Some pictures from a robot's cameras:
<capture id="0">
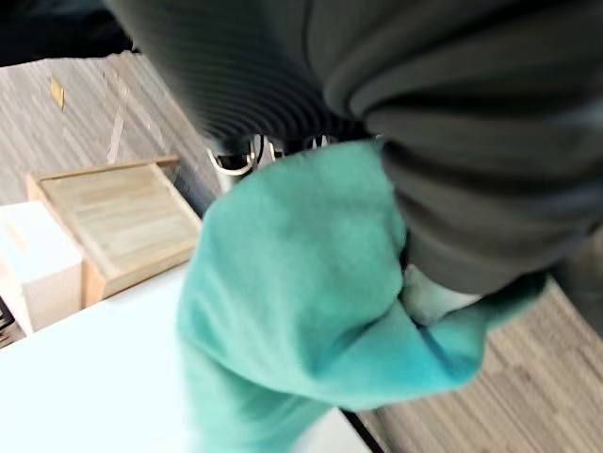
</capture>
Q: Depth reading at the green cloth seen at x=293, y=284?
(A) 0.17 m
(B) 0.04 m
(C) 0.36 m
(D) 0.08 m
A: D
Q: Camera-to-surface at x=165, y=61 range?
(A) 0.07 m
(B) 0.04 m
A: A
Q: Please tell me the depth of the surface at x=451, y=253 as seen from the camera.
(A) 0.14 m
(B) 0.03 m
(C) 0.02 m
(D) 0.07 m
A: D
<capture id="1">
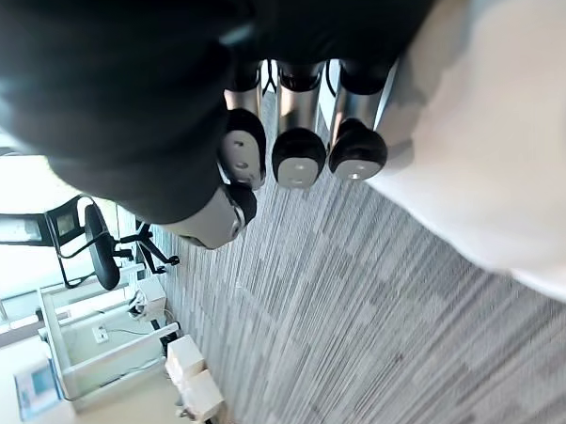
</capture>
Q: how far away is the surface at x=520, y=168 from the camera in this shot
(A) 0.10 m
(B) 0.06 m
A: A
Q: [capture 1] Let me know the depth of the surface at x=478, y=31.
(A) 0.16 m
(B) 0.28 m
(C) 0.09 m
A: C
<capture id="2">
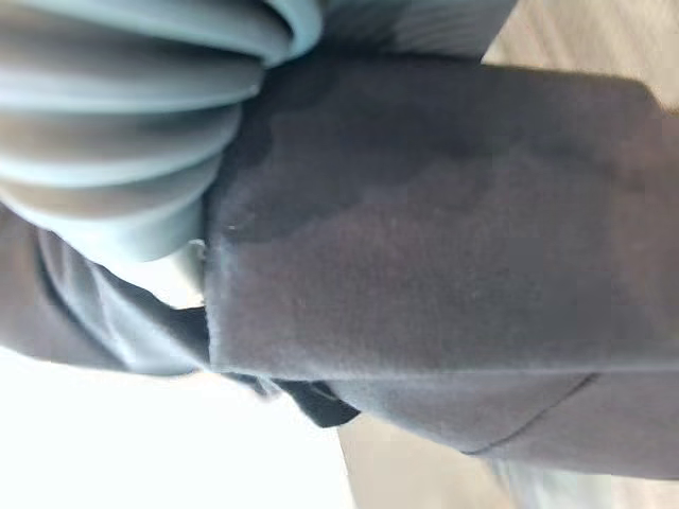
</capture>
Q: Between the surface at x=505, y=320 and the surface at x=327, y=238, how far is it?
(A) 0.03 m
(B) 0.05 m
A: B
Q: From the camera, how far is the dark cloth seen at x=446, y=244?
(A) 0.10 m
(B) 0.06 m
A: B
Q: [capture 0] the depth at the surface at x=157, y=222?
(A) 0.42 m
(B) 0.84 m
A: B
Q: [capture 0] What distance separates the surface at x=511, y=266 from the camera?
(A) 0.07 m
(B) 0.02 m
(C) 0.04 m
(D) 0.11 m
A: A
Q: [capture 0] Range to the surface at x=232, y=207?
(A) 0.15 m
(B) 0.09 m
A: B
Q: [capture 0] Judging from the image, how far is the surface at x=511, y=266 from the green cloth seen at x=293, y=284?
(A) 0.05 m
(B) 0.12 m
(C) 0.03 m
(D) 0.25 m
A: A
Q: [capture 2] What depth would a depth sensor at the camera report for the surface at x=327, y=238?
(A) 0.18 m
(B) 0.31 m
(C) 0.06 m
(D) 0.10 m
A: C
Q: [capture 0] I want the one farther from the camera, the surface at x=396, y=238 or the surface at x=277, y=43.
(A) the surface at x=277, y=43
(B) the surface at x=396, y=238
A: B
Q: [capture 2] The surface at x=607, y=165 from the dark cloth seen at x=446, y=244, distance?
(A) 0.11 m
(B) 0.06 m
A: B
